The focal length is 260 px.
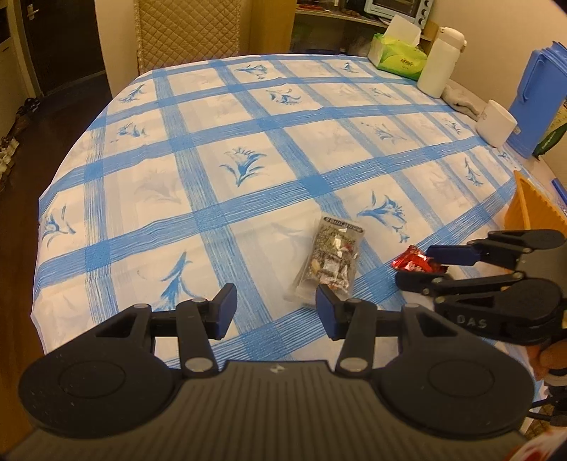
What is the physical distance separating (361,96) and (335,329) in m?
0.44

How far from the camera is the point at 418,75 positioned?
1.717 ft

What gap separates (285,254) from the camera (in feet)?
0.73

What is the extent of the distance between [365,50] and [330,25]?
24.7 centimetres

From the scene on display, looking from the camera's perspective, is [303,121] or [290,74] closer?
[303,121]

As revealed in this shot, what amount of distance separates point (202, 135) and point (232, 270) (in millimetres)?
180

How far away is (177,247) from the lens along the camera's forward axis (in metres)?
0.21

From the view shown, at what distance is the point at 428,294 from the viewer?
0.18 m

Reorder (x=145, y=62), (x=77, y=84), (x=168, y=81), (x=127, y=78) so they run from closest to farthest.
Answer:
1. (x=168, y=81)
2. (x=145, y=62)
3. (x=127, y=78)
4. (x=77, y=84)

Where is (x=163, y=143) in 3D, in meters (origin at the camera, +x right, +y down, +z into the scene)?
(-0.136, -0.097, 0.286)

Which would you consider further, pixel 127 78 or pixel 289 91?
pixel 127 78

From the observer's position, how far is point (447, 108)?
1.577 ft

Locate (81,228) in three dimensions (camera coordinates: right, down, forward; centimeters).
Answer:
(-19.4, 0.4, 21.0)

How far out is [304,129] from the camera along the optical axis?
32.8 cm

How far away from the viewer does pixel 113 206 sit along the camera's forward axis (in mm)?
228

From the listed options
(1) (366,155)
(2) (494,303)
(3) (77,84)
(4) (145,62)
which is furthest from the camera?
(3) (77,84)

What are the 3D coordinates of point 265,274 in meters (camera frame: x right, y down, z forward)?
(-0.009, 0.040, 0.210)

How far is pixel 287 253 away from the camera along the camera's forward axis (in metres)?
0.22

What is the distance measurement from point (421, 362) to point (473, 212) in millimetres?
331

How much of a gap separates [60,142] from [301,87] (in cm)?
188.2

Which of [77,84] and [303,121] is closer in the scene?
[303,121]

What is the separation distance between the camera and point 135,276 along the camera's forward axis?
0.635ft

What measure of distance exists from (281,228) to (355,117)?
0.787 ft
